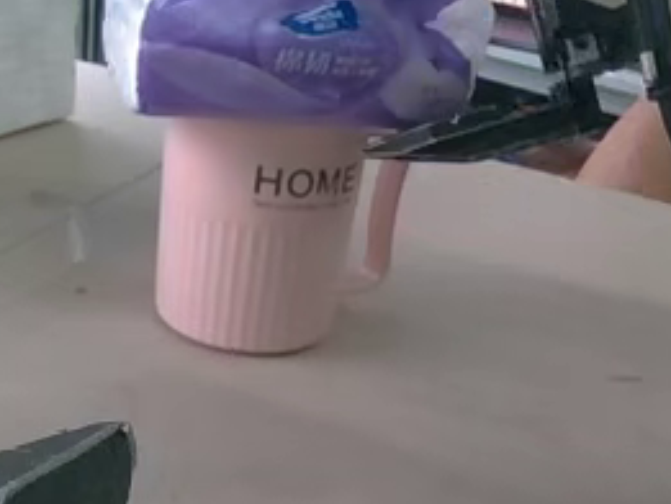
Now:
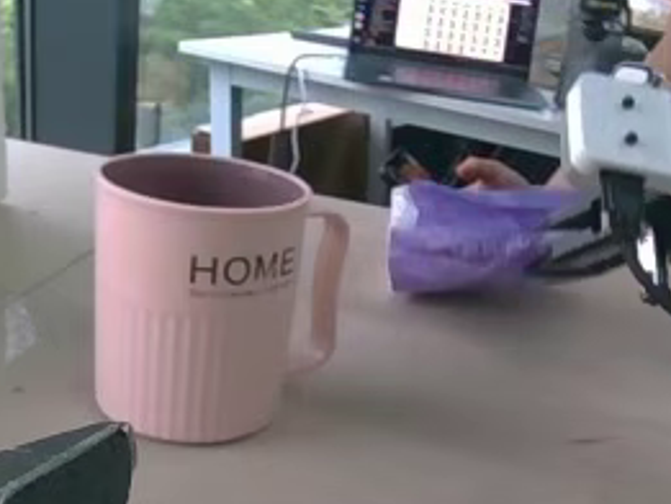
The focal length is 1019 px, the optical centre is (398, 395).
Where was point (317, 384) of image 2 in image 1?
[371, 303]
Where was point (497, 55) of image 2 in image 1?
hidden
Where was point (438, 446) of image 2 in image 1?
[486, 372]
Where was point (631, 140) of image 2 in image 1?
moved
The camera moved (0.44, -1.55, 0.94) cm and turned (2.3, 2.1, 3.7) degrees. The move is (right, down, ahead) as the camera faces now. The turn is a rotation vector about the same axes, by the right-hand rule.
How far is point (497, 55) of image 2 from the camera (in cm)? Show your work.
Same point in image 1: hidden, so can't triangulate
Estimated depth ≈ 156.7 cm
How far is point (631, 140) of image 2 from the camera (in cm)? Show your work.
Same point in image 1: it moved, so can't triangulate
Estimated depth ≈ 44.1 cm
